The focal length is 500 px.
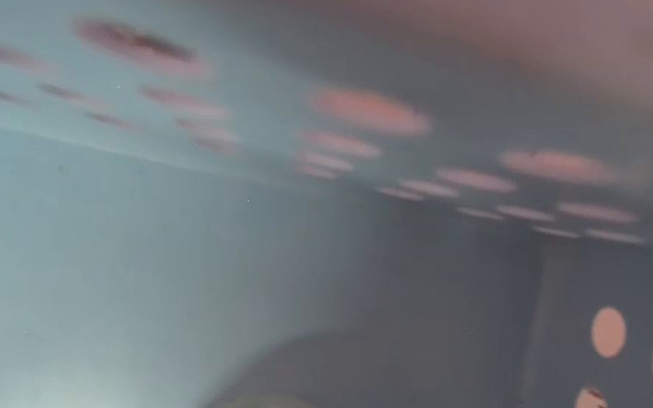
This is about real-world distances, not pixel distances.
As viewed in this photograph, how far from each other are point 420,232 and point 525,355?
0.119 ft

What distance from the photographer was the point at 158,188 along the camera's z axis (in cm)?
9.8

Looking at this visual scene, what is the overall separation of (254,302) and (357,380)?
0.087 ft

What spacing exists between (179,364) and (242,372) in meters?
0.012

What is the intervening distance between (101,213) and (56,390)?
0.032 metres

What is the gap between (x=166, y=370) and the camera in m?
0.099

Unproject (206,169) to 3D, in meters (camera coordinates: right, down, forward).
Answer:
(-0.022, -0.006, 0.098)

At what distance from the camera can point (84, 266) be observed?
9.7 cm

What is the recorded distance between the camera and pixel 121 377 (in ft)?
0.323

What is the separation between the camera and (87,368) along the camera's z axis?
0.098 m

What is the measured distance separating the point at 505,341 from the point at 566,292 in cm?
1.7

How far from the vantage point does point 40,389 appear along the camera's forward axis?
9.7 centimetres

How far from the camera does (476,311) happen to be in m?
0.105

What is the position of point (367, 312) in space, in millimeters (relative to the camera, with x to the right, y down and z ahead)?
(9, 21, 103)

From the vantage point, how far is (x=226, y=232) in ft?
0.325

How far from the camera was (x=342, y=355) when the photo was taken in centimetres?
10.2

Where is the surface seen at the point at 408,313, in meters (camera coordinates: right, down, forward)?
(0.018, 0.022, 0.103)
